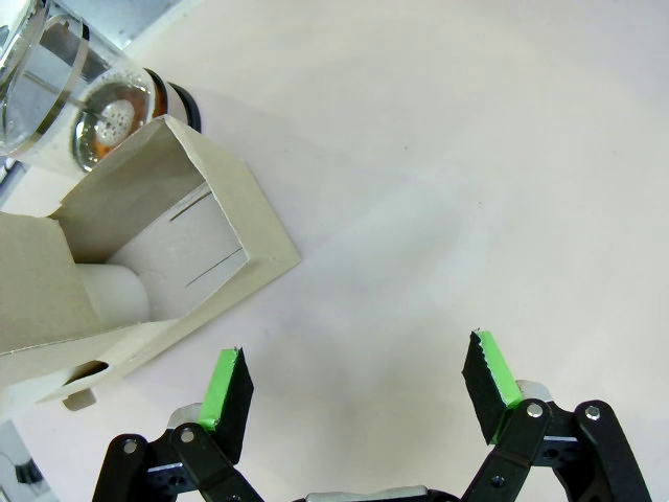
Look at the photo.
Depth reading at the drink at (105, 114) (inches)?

6.8

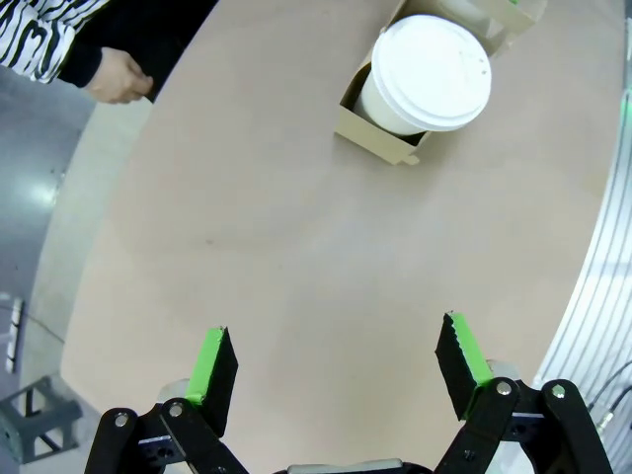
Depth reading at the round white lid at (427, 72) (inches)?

9.0

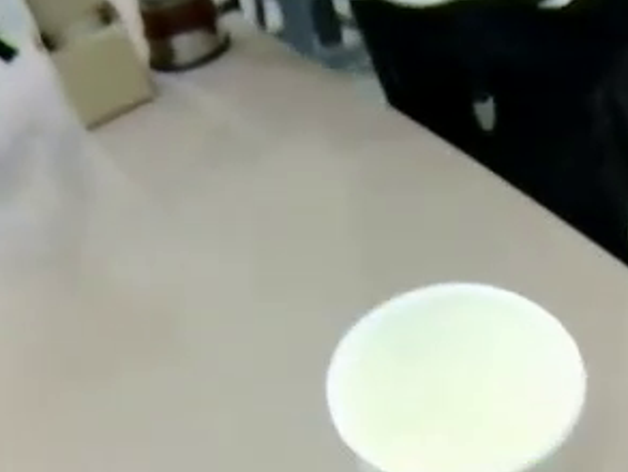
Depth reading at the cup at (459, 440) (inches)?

11.7

